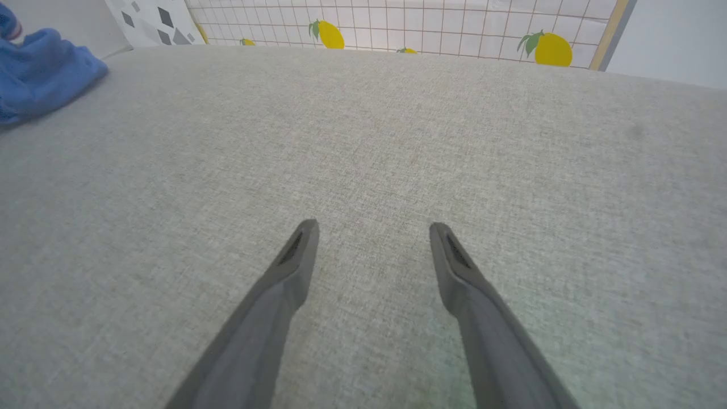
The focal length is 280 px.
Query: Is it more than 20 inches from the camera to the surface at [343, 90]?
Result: nope
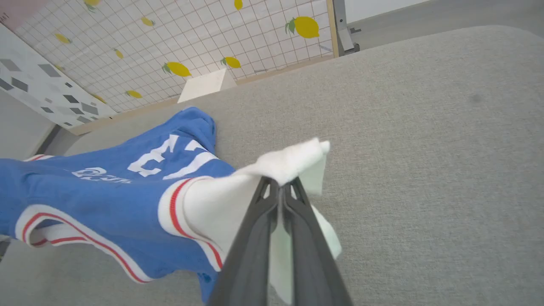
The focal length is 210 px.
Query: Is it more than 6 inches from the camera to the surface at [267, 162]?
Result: nope
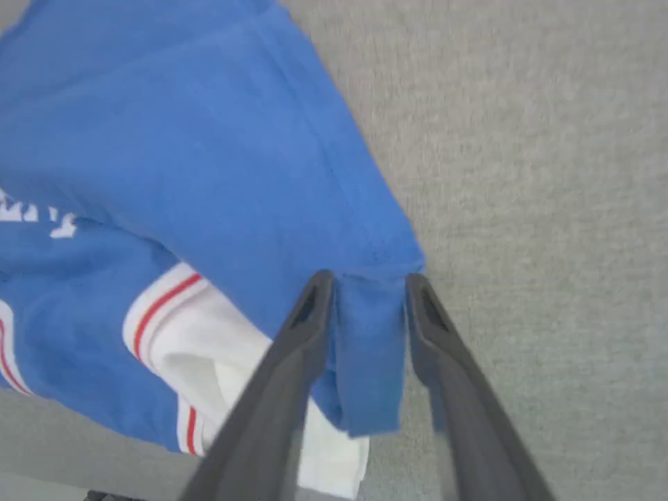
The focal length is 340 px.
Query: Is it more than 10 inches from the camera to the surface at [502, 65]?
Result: nope
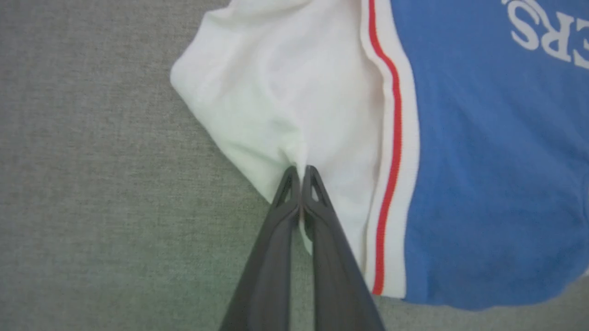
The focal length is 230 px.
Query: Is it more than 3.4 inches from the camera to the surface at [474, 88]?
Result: yep
